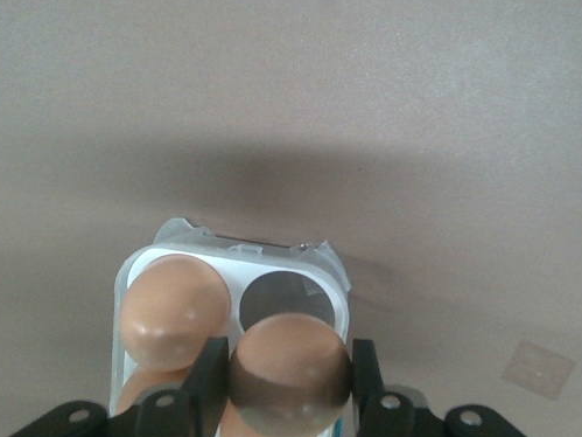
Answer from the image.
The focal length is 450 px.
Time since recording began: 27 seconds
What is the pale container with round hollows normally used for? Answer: It's normally used to hold and protect eggs.
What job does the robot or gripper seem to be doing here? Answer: Handling eggs at a carton
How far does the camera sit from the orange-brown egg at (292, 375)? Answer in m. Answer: The depth is 0.137 meters.
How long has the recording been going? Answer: 27 seconds
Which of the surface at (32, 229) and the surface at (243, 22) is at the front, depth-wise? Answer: The closer one is the surface at (243, 22).
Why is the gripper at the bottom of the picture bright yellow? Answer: The gripper isn't yellow; it's black.
